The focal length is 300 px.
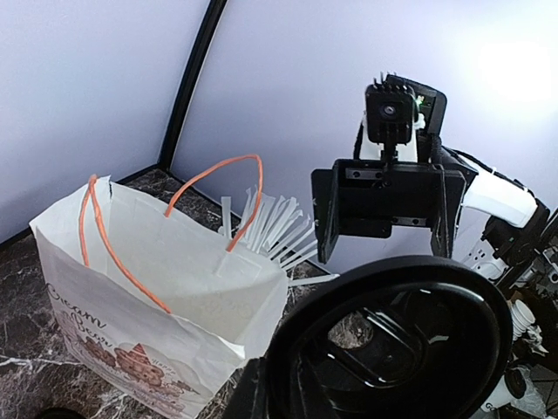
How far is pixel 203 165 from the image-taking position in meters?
0.852

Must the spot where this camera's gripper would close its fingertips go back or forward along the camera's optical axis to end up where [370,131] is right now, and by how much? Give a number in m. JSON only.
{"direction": "forward", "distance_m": 0.127}

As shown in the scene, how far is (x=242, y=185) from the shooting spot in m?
0.830

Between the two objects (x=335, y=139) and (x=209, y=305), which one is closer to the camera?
(x=209, y=305)

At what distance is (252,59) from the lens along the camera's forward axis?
2.229 ft

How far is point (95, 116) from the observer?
531mm

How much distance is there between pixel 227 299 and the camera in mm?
324

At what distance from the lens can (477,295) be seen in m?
0.074

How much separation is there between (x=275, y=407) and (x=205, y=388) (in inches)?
8.15

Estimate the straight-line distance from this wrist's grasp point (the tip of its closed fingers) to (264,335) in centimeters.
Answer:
15.9

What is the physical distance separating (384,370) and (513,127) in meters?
0.699

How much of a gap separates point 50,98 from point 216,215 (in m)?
0.485

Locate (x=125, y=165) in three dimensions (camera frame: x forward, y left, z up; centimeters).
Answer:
(72.5, 38.6, 11.9)

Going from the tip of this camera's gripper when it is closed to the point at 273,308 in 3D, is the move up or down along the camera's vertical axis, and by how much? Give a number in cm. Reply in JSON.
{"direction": "down", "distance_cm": 4.0}

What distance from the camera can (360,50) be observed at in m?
0.583

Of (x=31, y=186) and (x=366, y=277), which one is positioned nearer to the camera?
(x=366, y=277)

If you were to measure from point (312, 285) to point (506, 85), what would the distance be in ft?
2.167

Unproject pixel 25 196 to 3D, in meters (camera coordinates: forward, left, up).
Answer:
(0.445, 0.479, 0.027)

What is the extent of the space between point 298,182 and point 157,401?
0.595m

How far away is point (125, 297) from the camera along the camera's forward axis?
0.208m

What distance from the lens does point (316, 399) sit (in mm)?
65

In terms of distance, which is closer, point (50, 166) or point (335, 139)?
point (50, 166)

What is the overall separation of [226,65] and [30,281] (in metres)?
0.663

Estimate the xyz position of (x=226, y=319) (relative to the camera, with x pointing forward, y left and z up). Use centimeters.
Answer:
(32.9, 5.3, -12.7)

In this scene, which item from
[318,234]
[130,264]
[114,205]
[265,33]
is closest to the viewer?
[318,234]

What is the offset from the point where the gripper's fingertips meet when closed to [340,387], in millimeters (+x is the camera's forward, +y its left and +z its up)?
(14, -26, -19)

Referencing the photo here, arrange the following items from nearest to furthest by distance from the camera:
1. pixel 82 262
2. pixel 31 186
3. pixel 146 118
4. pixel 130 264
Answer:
pixel 82 262
pixel 130 264
pixel 31 186
pixel 146 118
